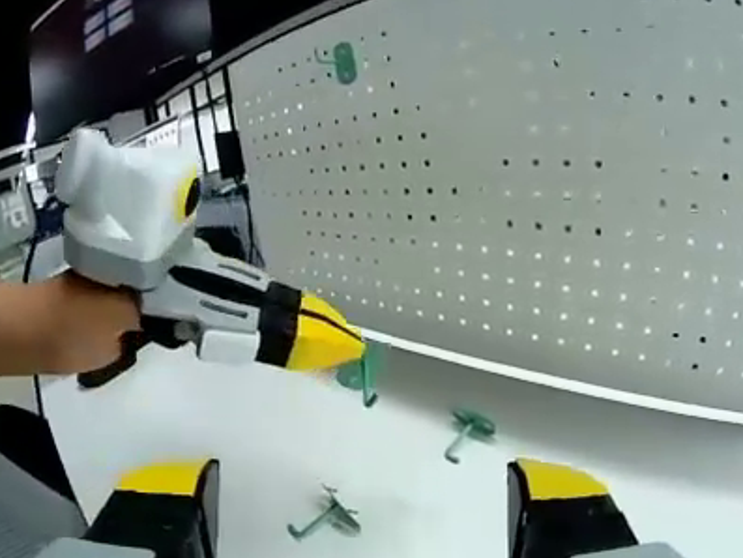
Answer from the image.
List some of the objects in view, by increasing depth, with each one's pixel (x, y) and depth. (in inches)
- green plastic hook: [335, 513]; 9.6 in
- green plastic hook: [476, 425]; 11.8 in
- green plastic hook: [343, 58]; 14.1 in

